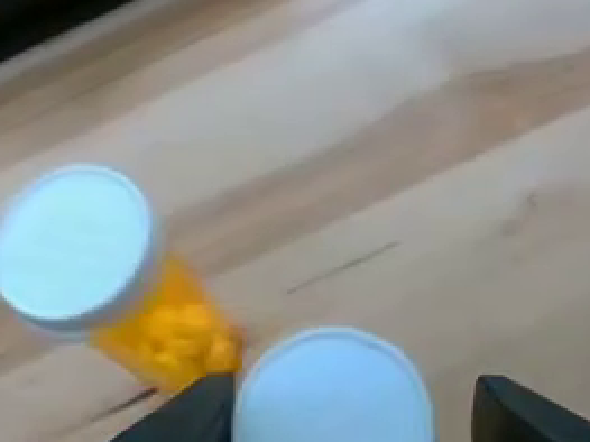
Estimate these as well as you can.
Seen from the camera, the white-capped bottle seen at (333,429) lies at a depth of 9.4 centimeters.
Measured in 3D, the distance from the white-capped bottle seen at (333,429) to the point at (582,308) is 7.9 centimeters.
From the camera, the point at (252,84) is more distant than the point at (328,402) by 9.9 centimeters.
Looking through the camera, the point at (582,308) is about 15.0 centimeters away.
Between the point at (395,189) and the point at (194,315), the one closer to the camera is the point at (194,315).
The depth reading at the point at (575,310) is 15.0 centimeters.
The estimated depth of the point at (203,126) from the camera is 19.2 centimeters.
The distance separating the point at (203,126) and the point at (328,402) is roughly 11.1 centimeters.
